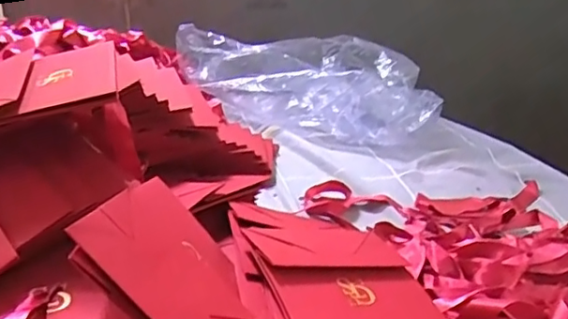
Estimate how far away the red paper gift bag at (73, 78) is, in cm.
50.0
